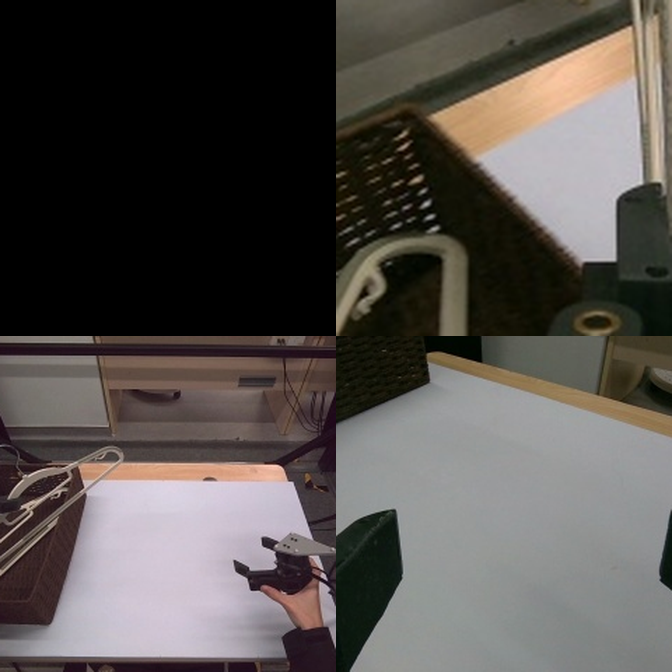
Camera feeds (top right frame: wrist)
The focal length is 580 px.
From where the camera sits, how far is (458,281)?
371 mm

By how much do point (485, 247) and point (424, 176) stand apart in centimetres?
6.2

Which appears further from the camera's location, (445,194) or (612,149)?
(612,149)

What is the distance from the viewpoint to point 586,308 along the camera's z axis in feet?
0.242

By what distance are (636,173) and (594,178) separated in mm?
35

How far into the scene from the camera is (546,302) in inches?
11.56

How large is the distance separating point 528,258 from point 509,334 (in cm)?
8.7

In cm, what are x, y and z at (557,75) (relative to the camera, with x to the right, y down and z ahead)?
(5.6, -9.4, 59.1)

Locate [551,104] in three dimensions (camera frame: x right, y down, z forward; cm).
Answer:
(4.7, -6.0, 55.5)

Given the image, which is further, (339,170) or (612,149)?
(612,149)

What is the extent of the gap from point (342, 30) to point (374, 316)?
5.281 feet

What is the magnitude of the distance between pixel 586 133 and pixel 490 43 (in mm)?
1302

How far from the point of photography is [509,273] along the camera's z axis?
1.065ft

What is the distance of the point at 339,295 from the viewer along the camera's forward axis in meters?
0.331

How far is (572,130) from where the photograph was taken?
495 mm

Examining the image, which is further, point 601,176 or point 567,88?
point 567,88

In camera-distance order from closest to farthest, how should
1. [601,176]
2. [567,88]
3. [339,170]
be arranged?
[339,170], [601,176], [567,88]

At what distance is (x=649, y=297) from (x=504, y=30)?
69.63 inches

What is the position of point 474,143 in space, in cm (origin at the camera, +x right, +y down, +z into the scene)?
(-2.3, -2.0, 52.3)

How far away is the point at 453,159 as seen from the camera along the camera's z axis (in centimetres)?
31.3

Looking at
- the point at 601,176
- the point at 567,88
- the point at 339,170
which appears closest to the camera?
the point at 339,170

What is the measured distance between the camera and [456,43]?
69.27 inches

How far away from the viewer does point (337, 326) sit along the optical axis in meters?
0.317
